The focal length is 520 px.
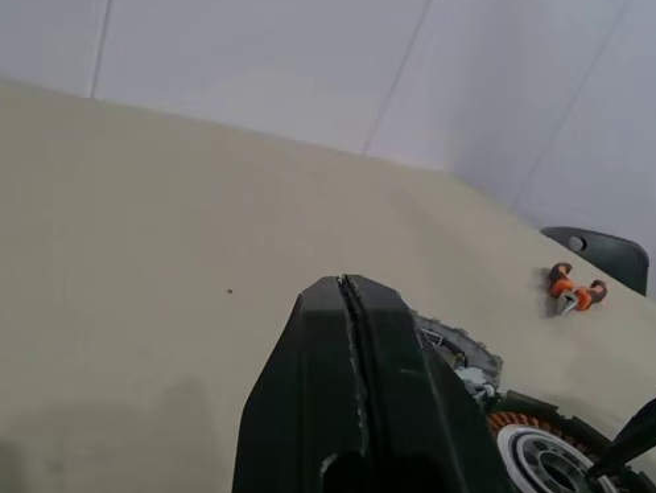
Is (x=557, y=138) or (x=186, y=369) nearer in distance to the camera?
(x=186, y=369)

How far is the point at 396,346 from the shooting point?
0.07m

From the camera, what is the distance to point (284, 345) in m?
0.07

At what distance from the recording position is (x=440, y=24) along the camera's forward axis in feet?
2.40

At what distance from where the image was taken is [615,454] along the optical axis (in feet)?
0.77

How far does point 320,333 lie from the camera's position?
73mm

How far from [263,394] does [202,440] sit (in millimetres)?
139

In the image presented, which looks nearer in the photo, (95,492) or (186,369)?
(95,492)

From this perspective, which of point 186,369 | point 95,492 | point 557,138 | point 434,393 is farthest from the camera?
point 557,138

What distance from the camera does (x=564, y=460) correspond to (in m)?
0.24

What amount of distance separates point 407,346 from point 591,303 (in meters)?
0.52

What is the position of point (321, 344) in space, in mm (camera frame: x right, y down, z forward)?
(-1, 13, 71)

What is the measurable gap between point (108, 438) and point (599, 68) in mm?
988

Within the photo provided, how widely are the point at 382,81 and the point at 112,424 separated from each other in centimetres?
64.8

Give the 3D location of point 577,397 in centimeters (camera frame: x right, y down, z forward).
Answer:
(15.9, 9.6, 33.8)

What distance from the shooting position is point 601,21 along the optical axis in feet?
2.83

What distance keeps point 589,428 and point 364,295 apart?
242 mm

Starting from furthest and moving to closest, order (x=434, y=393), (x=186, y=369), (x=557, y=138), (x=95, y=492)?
(x=557, y=138), (x=186, y=369), (x=95, y=492), (x=434, y=393)

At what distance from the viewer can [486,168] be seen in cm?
91.5

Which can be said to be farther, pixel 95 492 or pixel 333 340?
pixel 95 492

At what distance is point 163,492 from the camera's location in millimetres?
165

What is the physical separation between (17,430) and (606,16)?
994mm

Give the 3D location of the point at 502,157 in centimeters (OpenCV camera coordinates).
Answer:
(30.2, -15.5, 92.0)
